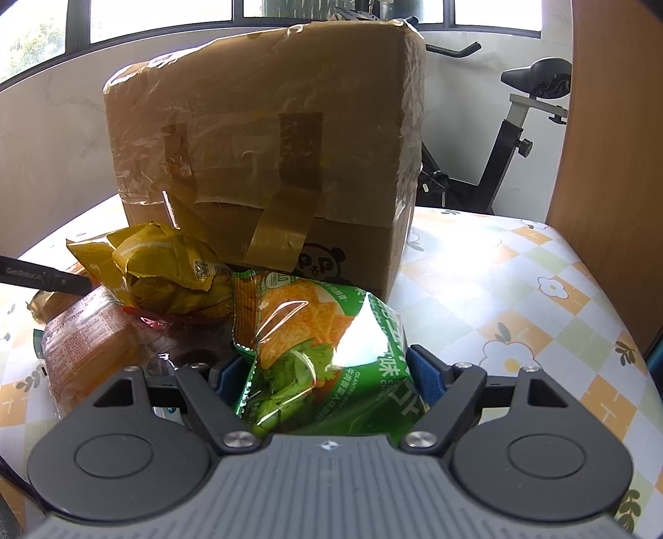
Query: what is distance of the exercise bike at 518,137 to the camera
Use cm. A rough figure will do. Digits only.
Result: 70
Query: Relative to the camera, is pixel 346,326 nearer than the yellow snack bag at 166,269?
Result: yep
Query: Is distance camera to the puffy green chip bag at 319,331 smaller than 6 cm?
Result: nope
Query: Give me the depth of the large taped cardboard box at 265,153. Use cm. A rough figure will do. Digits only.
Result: 19
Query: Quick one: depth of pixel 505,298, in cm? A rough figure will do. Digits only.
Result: 27
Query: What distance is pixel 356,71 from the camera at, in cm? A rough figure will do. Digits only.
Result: 15
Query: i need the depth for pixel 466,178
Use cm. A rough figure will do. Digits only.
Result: 118
